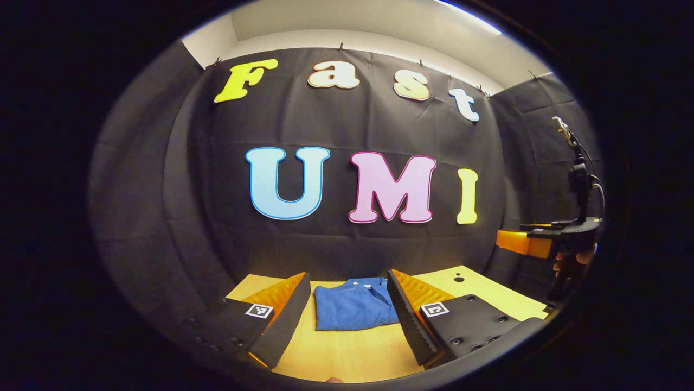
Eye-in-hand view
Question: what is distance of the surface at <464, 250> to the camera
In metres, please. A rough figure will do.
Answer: about 0.73 m

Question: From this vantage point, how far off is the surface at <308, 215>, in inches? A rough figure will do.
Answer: about 26 in

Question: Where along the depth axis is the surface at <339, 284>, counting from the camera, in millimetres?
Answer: about 651 mm

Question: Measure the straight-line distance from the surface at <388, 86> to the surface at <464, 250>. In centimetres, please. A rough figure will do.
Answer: about 102 cm

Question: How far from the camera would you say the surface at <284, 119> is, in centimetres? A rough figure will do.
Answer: about 62 cm

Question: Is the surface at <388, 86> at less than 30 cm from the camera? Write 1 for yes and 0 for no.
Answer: 0

